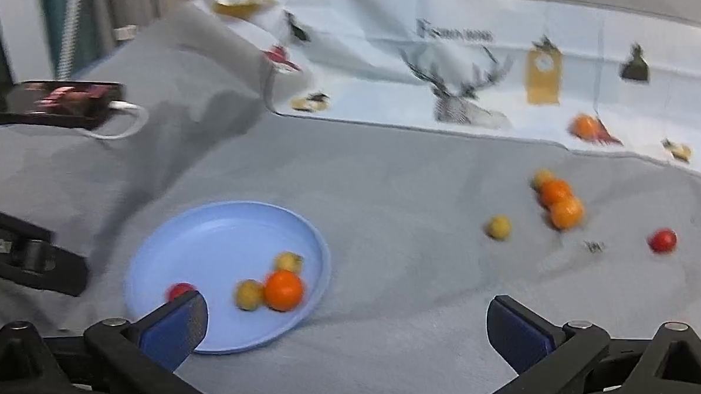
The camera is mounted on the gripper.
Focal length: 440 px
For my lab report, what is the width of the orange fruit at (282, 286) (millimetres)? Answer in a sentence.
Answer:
The real width of the orange fruit at (282, 286) is roughly 36 millimetres.
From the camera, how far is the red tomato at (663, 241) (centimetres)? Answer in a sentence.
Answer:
Measured from the camera, the red tomato at (663, 241) is 40.7 centimetres away.
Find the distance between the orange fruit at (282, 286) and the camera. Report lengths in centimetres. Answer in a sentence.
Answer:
The depth of the orange fruit at (282, 286) is 37.4 centimetres.
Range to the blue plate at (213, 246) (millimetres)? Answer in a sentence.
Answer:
From the lens, the blue plate at (213, 246) is about 443 millimetres away.
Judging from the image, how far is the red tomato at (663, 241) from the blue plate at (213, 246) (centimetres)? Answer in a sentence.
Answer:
The actual distance between the red tomato at (663, 241) and the blue plate at (213, 246) is close to 50.3 centimetres.
